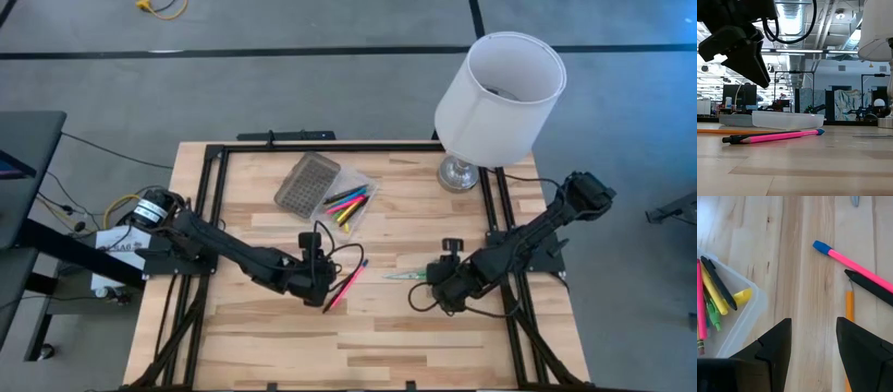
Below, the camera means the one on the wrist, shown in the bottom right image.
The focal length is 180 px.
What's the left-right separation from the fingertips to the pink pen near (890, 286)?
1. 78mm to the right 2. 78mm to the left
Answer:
1.
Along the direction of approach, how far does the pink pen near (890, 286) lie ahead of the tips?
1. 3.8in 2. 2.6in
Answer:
2.
